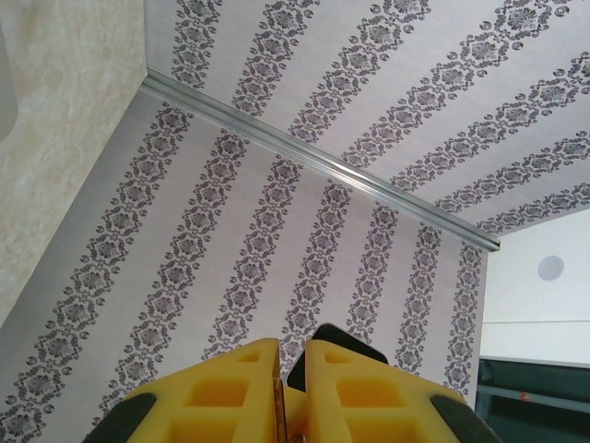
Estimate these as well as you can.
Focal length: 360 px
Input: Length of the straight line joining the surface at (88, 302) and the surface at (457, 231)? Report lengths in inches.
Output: about 33.7 in
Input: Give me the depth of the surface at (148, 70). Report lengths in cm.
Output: about 74.3 cm
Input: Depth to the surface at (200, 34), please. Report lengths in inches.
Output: about 24.8 in
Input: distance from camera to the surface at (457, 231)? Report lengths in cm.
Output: about 93.9 cm
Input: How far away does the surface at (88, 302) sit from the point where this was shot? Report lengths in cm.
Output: about 63.2 cm
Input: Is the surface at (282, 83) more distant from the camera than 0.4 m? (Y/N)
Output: Y
